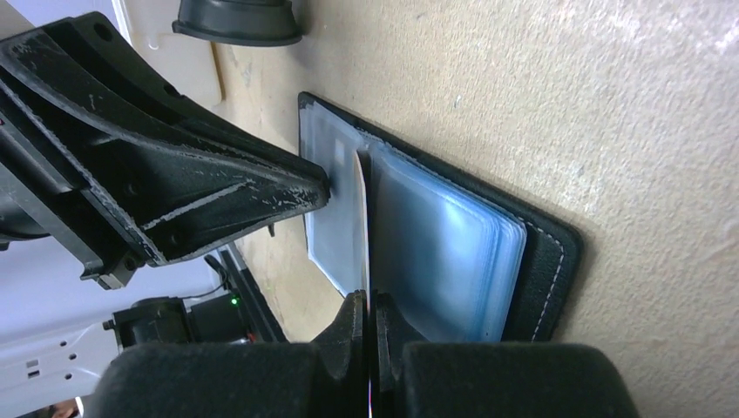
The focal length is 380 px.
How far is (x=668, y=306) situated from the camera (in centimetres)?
7.7

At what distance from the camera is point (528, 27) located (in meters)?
0.087

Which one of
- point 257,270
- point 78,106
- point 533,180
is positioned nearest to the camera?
point 533,180

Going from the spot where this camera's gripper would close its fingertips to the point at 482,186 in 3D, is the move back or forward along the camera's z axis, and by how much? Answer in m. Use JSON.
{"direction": "back", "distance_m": 0.040}

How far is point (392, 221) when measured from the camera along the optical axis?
141 mm

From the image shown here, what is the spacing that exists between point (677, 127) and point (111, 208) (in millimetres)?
184

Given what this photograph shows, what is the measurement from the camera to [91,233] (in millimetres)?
156

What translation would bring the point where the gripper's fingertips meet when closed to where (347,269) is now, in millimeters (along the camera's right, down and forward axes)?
(-13, 2, 44)

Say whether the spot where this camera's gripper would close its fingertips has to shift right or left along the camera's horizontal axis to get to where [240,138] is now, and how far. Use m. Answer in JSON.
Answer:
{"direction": "left", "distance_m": 0.058}

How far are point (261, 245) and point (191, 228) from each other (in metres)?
0.194

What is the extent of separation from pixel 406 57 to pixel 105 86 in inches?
4.77

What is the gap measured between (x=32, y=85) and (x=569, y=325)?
7.07 inches

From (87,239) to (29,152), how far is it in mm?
39

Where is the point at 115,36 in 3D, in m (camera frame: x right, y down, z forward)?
(-0.111, -0.076, 0.159)

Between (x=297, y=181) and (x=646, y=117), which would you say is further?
(x=297, y=181)

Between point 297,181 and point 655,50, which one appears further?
point 297,181

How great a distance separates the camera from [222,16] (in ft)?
0.488

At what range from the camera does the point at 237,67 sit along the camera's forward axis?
0.936ft

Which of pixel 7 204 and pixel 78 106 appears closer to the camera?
pixel 78 106

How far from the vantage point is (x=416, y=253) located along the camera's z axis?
132 mm

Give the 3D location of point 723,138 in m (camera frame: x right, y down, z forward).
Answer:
(0.059, -0.013, 0.063)

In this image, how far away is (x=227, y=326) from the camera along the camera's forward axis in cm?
46.1

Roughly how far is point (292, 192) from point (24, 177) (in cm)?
9.7

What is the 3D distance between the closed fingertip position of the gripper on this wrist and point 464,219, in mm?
55

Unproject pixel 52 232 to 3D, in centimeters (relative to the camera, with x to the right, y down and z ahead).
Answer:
(-12.9, 0.7, 14.9)

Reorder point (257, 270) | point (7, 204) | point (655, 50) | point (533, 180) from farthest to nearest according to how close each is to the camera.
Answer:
1. point (257, 270)
2. point (7, 204)
3. point (533, 180)
4. point (655, 50)

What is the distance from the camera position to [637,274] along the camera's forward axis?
0.080 m
